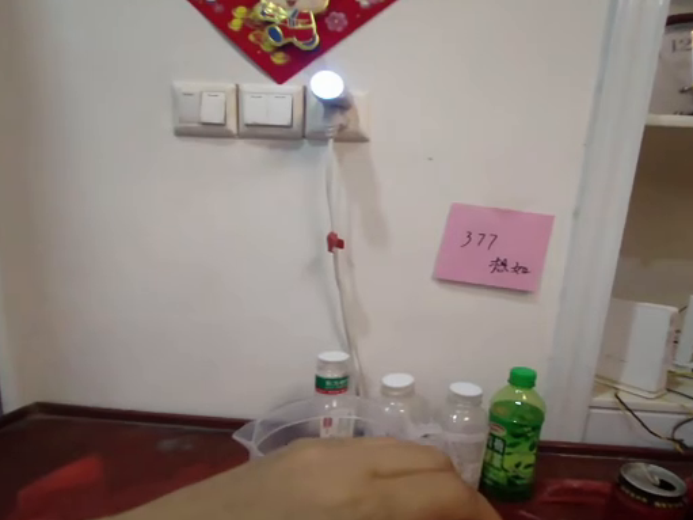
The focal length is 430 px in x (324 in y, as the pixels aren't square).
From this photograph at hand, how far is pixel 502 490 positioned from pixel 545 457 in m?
0.16

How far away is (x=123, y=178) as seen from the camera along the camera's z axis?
642 millimetres

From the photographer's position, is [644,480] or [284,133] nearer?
[644,480]

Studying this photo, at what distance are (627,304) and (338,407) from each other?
0.46 metres

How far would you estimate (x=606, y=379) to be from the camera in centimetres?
61.5

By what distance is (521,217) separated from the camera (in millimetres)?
543

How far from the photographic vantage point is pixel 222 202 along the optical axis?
2.020 ft

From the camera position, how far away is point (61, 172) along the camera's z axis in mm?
667

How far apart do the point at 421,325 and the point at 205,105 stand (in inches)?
18.70

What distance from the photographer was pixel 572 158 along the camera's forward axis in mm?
523

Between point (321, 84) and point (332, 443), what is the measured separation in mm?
481

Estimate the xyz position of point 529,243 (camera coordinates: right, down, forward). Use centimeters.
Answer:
(24.7, -2.9, 54.5)

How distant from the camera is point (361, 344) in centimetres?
60.9

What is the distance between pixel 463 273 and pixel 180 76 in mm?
494

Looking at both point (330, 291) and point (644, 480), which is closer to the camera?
point (644, 480)

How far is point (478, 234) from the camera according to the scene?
55.6cm

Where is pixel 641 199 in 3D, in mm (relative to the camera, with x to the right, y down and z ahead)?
(797, -218, 1067)

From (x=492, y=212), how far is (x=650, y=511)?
445 mm

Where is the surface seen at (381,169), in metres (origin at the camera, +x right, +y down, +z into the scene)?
(0.050, -0.156, 0.570)

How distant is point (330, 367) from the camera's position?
0.51 m
